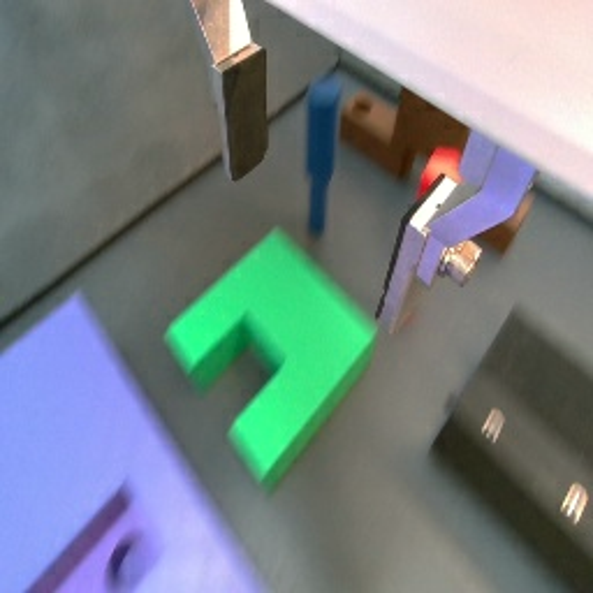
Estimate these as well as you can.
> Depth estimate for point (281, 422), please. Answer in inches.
8.4 inches
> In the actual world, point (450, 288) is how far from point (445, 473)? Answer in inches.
4.5 inches
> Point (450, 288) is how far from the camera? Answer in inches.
11.5 inches
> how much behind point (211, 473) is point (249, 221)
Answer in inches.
3.9 inches
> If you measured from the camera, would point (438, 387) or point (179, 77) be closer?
Point (438, 387)
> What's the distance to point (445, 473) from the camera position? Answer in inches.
8.9 inches
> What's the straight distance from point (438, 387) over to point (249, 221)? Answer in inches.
7.4 inches
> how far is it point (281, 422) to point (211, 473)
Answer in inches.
2.2 inches
